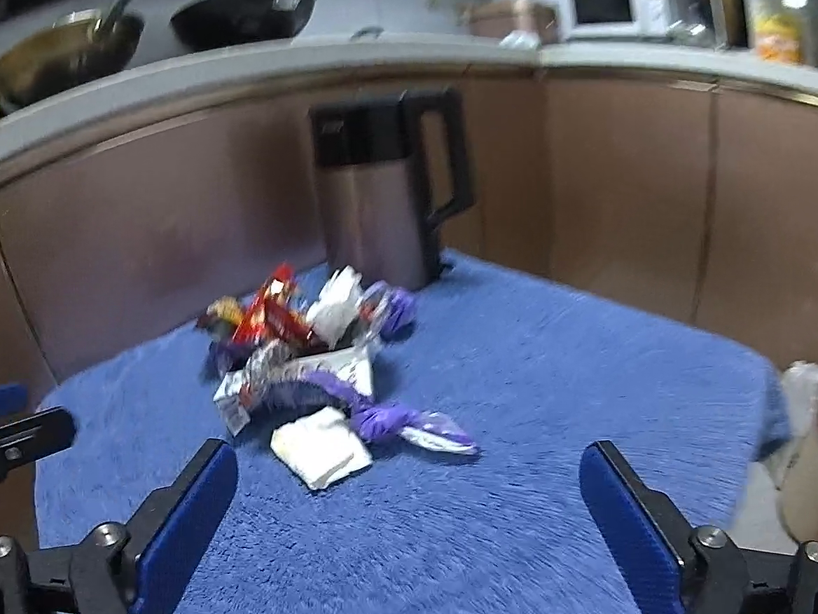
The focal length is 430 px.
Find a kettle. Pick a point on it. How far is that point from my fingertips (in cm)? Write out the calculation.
Where the fingertips would meet: pixel (412, 442), depth ≈ 12.9 cm
Kettle: pixel (382, 223), depth ≈ 48.5 cm
Ahead = object depth - fingertip depth = 48.5 - 12.9 = 35.6 cm
Right of the fingertips ≈ -3.1 cm
Down from the fingertips ≈ -14.9 cm
Straight-line distance = √(ahead² + right² + down²) = √(35.6² + (-3.1)² + (-14.9)²) = 38.7 cm
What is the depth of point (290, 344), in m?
0.35
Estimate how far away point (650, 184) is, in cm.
87.3
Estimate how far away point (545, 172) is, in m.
1.06
